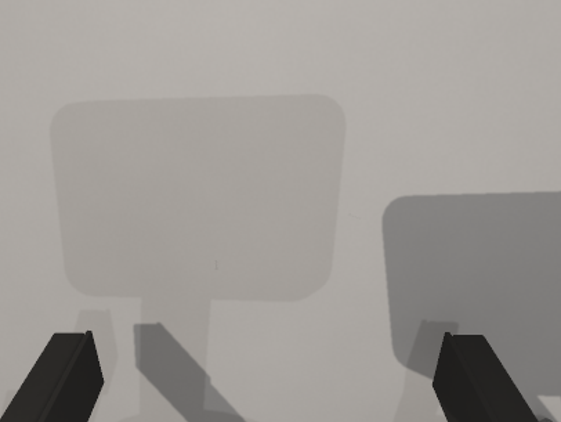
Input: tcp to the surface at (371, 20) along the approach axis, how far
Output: 0.7 in.
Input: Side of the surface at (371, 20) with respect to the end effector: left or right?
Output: Right for the surface at (371, 20).
